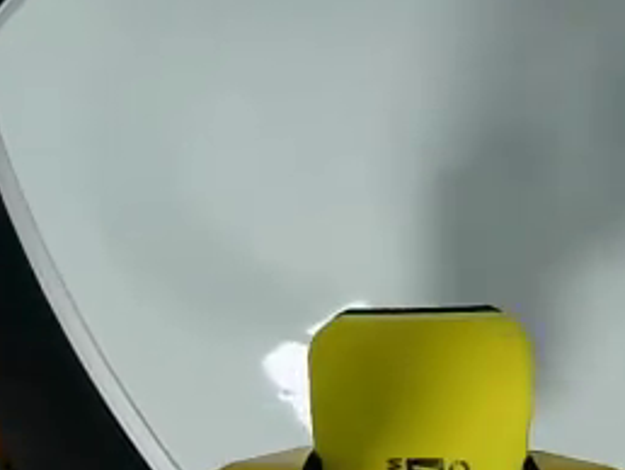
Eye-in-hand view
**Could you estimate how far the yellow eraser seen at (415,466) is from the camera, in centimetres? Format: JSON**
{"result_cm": 9.3}

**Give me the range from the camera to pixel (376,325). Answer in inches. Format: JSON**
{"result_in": 3.9}

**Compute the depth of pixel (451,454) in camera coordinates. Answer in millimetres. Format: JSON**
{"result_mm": 91}

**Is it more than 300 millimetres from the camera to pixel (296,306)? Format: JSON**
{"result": false}

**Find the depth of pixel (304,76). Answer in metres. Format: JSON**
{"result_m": 0.213}

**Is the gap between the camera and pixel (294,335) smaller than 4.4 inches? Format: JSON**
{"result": false}

